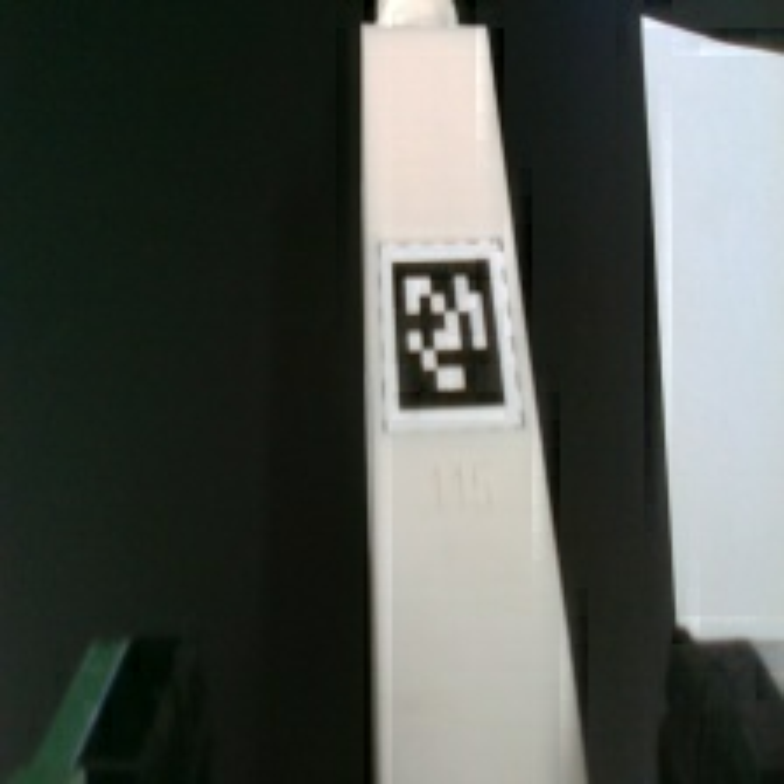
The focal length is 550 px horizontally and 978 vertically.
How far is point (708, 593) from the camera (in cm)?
12.3
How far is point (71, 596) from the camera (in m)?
0.115
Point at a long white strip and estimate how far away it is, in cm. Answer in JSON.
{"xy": [474, 680], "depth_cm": 8.2}
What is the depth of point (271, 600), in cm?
11.7
